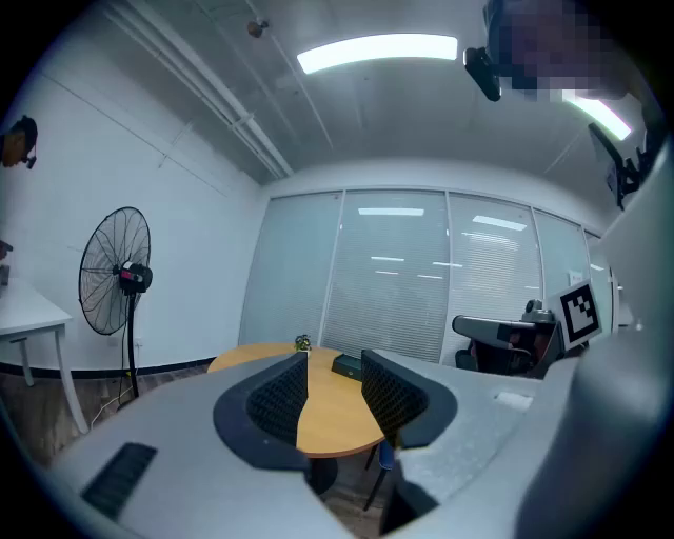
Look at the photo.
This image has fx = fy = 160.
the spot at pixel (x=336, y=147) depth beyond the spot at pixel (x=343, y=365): 1.28 meters
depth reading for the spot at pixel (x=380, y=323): 1.39 meters
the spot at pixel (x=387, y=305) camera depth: 1.42 meters
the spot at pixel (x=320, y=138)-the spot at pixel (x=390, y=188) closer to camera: the spot at pixel (x=390, y=188)
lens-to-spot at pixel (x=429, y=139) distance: 1.70 meters
